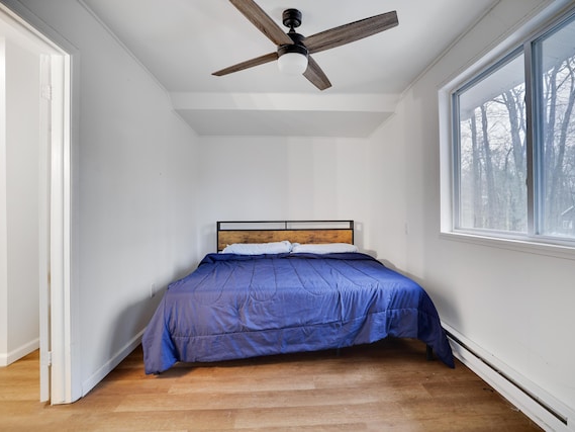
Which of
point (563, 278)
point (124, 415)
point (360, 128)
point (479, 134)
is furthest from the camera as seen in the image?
point (360, 128)

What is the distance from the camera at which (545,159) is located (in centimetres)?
132

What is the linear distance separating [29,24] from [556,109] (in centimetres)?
272

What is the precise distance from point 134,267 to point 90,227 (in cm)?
58

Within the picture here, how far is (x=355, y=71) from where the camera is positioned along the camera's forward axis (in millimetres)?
2267

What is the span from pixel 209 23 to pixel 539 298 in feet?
8.60

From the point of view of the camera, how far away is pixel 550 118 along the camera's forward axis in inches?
50.8

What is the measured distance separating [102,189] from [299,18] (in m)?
1.73

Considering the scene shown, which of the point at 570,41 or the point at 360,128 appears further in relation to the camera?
the point at 360,128

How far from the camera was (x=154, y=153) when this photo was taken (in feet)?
7.85

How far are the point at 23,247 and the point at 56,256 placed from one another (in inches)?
37.1

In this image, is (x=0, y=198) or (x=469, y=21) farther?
(x=0, y=198)

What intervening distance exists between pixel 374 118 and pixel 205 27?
78.9 inches

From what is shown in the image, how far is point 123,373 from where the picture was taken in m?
1.79

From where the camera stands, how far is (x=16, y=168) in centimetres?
200

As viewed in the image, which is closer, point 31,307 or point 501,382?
point 501,382

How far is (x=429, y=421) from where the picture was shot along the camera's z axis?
4.33 feet

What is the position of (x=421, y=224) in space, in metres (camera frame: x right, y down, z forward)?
(1.29, 0.08, 2.31)

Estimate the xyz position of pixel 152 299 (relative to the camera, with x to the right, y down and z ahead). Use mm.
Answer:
(-1257, 785, 2371)

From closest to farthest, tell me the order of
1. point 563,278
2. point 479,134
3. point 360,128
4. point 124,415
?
point 563,278 < point 124,415 < point 479,134 < point 360,128

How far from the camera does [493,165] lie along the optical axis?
1686 mm

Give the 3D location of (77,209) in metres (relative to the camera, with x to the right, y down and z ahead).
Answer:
(-1.25, -0.04, 1.54)

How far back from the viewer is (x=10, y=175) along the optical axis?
1.97 metres
